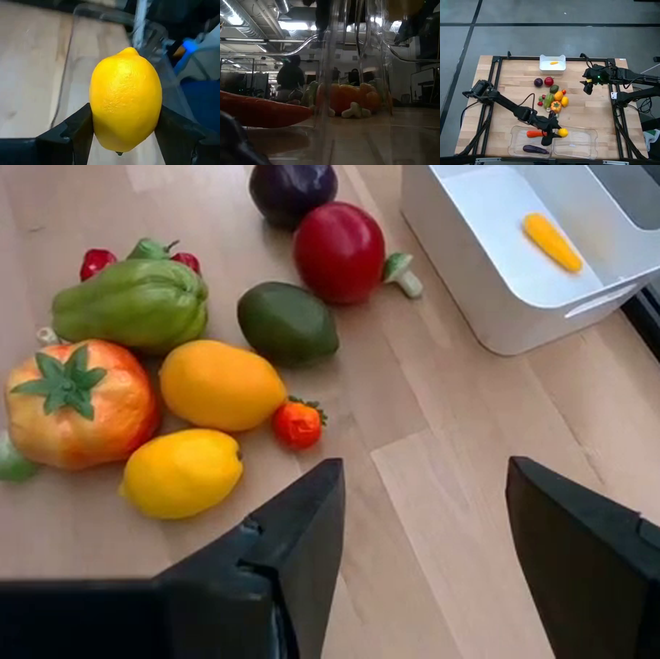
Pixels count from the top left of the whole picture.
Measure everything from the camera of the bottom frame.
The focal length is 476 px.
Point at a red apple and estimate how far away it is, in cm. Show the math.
Position in the image: (339, 249)
Edge pixels: (339, 202), (339, 304)
Span in pixels = 304 - 202 = 102 px
True span: about 7.2 cm
Distance from the camera = focal length * true span / span in pixels = 476 * 7.2 / 102 = 33.6 cm
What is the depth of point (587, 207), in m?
0.384
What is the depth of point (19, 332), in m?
0.343
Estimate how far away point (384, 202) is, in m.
0.417
